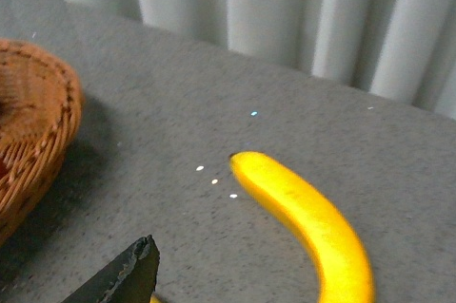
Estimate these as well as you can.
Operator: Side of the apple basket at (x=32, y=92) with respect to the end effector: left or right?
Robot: left
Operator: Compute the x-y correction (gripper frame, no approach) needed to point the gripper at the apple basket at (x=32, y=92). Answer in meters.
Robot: left by 0.255 m, down by 0.064 m
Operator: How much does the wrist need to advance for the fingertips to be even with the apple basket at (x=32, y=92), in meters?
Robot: 0.298 m
